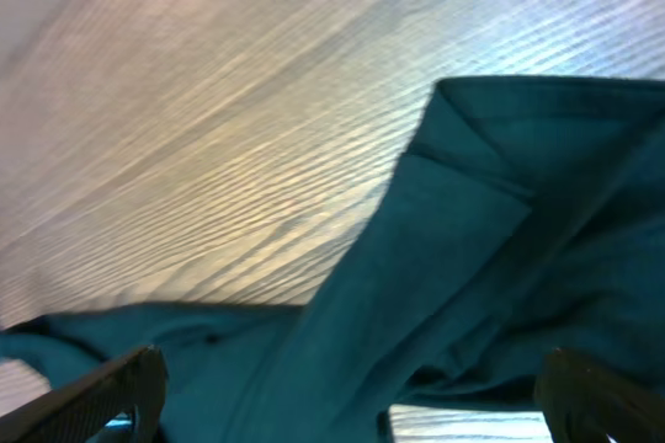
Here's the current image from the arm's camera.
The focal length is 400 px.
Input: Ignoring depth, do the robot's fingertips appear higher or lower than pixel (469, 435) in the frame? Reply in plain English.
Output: The robot's fingertips are higher in the frame.
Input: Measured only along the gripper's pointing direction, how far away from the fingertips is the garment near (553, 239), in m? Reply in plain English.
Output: Counting only the direction the gripper points, the garment near (553, 239) is ahead of the jaw tips by 0.107 m.
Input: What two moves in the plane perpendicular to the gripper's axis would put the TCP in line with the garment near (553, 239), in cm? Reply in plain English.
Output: To center the garment near (553, 239) on the tool axis, the gripper moves 10.1 cm to the right and 2.1 cm down.
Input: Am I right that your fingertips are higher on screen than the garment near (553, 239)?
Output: No.
